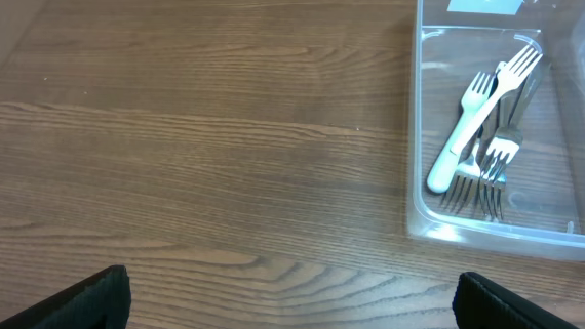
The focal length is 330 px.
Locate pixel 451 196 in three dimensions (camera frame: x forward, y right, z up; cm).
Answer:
(33.9, 16.2, -3.3)

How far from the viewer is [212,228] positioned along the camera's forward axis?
1.158 ft

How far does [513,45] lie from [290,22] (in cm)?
29.3

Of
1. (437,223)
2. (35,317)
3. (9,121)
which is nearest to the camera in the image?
(35,317)

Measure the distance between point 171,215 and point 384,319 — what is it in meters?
0.240

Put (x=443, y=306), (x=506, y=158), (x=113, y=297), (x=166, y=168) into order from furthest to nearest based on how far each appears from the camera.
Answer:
(x=166, y=168)
(x=506, y=158)
(x=443, y=306)
(x=113, y=297)

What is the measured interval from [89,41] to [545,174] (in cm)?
62.9

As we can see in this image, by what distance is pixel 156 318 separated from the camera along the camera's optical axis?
32.0 centimetres

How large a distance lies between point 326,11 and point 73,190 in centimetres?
40.7

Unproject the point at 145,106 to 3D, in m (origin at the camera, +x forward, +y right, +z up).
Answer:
(0.439, -0.194, 0.077)

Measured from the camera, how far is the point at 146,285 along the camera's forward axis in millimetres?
335

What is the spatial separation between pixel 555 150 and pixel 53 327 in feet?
1.423

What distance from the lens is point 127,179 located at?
392 mm

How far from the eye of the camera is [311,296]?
0.312 metres

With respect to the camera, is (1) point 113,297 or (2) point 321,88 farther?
(2) point 321,88

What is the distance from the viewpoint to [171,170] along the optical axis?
0.390 m

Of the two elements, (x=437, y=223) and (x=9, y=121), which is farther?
(x=9, y=121)

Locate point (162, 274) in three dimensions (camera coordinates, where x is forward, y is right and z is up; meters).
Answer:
(0.338, -0.132, -0.112)

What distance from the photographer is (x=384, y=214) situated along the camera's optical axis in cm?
33.9

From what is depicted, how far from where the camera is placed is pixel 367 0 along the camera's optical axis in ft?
1.573

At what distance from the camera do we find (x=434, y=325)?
29.0 centimetres

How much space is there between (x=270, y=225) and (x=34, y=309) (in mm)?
283

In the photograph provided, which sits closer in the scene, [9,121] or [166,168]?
[166,168]
